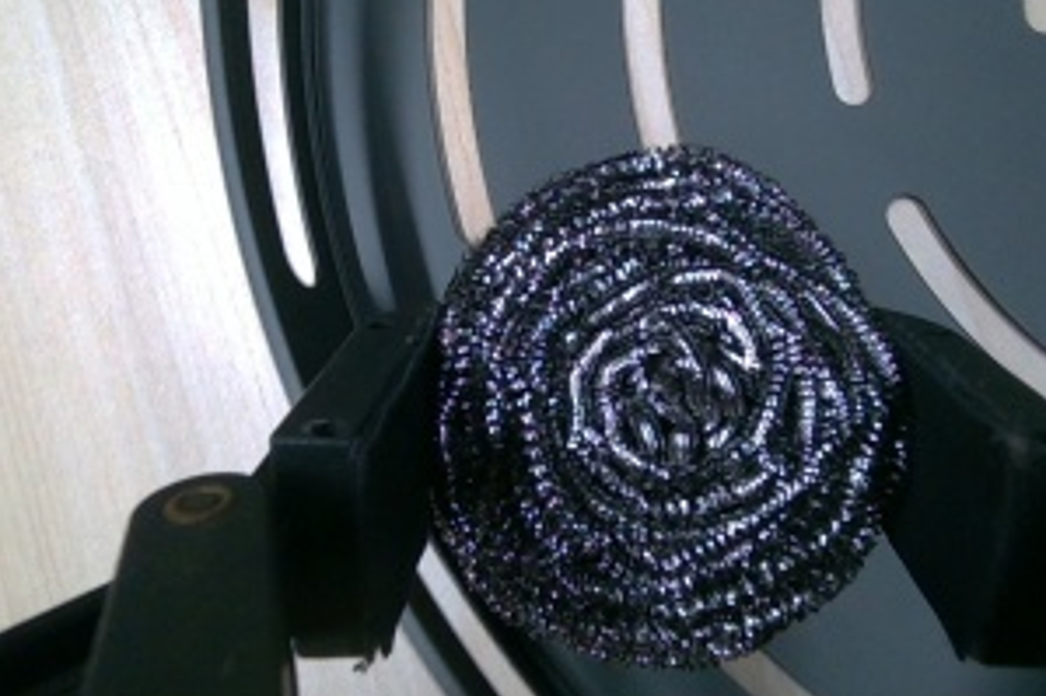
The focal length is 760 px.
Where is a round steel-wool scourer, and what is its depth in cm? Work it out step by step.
Position in the image: (669, 466)
Edge pixels: (665, 666), (677, 148)
Size in pixels = √((677 - 665)² + (666 - 148)²) = 518 px
Physical size ≈ 5.3 cm
Depth = focal length · physical size / size in pixels = 760 · 5.3 / 518 = 7.8 cm
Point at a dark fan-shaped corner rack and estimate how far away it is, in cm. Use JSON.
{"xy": [956, 166], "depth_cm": 15.2}
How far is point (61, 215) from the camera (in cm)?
16.1
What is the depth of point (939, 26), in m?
0.15
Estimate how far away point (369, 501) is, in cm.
6.6
